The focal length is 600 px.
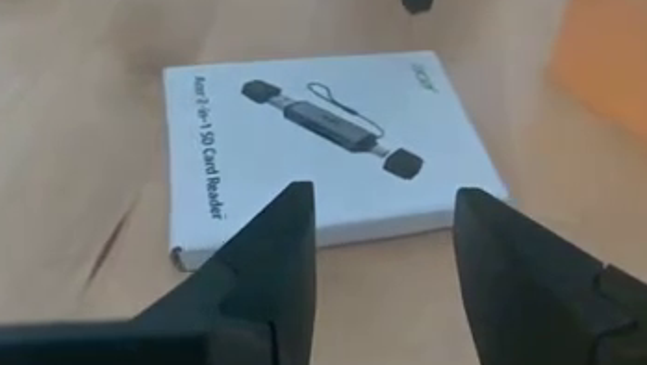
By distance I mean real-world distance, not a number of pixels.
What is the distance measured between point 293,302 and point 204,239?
111mm

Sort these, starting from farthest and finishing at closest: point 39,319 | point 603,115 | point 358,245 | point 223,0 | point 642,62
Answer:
1. point 223,0
2. point 603,115
3. point 642,62
4. point 358,245
5. point 39,319

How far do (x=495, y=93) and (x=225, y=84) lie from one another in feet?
0.403

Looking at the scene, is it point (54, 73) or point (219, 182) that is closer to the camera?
point (219, 182)

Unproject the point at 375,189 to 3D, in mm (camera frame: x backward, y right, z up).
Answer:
(-208, 18, -2)

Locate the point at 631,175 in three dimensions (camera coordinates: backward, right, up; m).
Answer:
(-0.247, 0.127, 0.003)

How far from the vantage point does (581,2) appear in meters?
0.247

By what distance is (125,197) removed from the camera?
21.7 centimetres

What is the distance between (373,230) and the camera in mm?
207

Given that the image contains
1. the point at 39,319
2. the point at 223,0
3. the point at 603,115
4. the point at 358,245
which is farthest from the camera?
the point at 223,0

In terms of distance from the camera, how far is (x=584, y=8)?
0.247 metres

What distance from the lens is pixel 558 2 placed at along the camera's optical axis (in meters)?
0.323

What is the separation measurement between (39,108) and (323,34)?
128mm

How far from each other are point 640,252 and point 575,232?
0.079 ft

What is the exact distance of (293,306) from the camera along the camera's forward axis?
85 millimetres

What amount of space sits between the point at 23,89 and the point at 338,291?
15.2cm

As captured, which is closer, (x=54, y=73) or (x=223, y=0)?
(x=54, y=73)

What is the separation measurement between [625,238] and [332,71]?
0.424ft

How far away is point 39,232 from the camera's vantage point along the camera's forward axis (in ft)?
0.674

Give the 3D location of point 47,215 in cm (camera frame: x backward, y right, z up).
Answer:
(-21.0, -9.4, -1.1)

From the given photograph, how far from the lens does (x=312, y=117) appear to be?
8.86 inches

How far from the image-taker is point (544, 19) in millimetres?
311
